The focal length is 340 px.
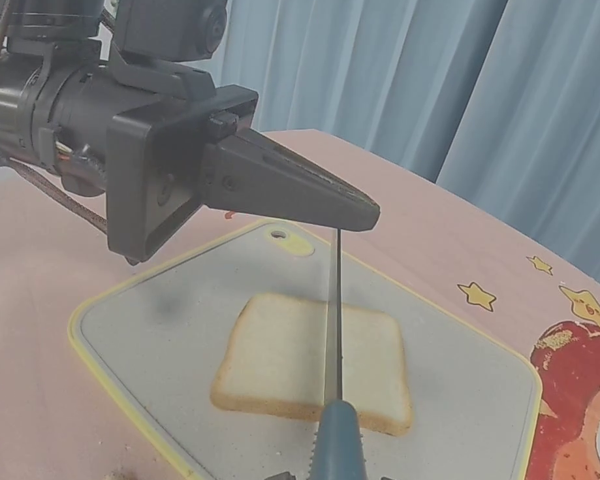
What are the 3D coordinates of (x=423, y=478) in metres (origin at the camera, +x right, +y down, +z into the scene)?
(0.056, 0.109, 0.125)

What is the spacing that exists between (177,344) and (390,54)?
3.568 ft

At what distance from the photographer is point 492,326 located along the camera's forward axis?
23.4cm

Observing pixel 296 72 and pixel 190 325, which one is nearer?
pixel 190 325

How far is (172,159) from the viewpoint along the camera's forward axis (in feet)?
0.37

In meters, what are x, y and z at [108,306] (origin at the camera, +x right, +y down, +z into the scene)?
(-0.118, 0.037, 0.193)

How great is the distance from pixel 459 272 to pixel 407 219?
0.10 meters

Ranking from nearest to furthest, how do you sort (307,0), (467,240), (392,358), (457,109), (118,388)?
1. (118,388)
2. (392,358)
3. (467,240)
4. (457,109)
5. (307,0)

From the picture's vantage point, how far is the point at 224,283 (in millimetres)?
226

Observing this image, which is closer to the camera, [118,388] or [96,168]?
[96,168]

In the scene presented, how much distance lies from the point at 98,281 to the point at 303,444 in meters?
0.17

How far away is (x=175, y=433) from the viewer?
5.24 inches

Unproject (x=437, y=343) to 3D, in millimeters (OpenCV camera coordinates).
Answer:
(90, 67, 205)

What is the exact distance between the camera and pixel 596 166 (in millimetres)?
670

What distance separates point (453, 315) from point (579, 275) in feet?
0.90

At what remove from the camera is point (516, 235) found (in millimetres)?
409

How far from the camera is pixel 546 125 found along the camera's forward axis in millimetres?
714

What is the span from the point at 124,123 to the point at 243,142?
0.05m

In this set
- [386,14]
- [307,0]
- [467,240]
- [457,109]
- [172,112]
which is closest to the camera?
[172,112]

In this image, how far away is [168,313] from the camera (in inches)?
7.67

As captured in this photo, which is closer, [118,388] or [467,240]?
[118,388]

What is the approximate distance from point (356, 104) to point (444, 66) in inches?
13.84

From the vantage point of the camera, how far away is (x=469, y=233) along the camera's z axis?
0.37 m
